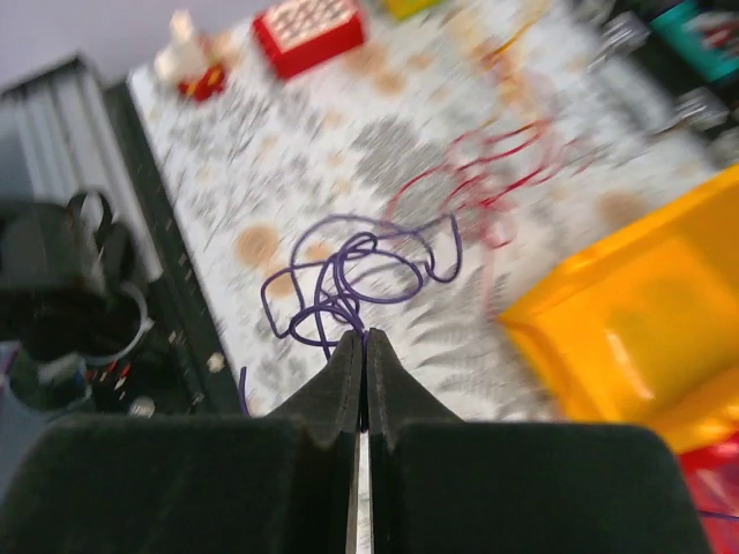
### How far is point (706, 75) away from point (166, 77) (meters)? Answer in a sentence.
A straight line from point (706, 75) to point (166, 77) would be 0.474 meters long.

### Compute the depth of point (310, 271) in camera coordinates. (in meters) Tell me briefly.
The range from the camera to point (310, 271) is 0.375 meters.

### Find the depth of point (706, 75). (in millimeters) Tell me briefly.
The depth of point (706, 75) is 360 millimeters.

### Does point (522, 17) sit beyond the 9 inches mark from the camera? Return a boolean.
True

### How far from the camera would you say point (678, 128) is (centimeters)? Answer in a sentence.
From the viewpoint of this photo, point (678, 128) is 37.8 centimeters away.

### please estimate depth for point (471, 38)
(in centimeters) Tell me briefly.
Point (471, 38) has a depth from the camera of 44.4 centimeters.

